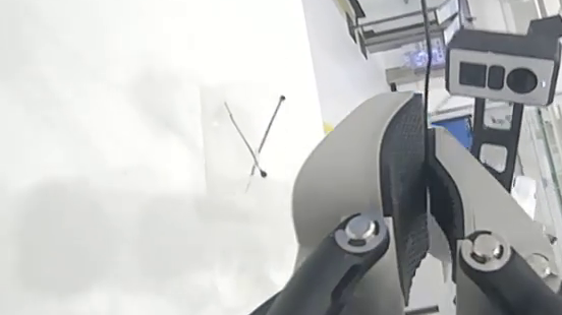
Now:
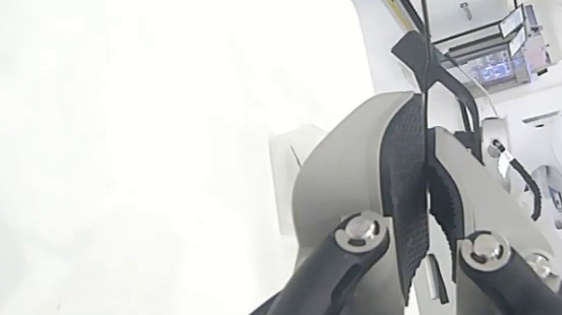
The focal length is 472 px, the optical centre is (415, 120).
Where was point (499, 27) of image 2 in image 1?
[435, 14]
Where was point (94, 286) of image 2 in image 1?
[3, 228]
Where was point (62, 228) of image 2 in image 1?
out of view
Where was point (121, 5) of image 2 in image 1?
out of view
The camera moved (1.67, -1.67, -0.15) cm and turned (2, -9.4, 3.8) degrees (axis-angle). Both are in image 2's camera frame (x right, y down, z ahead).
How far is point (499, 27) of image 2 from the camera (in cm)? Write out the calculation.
Match in image 1: (435, 14)
Lens distortion: small
Without the rotation = (435, 14) rotated by (-2, 9.4, -3.8) degrees = (507, 26)
Shift in x = 507 - 499 = 8 px, too small to triangulate
Depth by eye ~ 388.8 cm
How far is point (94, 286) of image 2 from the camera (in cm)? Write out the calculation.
Match in image 1: (3, 228)
Lens distortion: too large to triangulate
Depth by eye ~ 23.8 cm
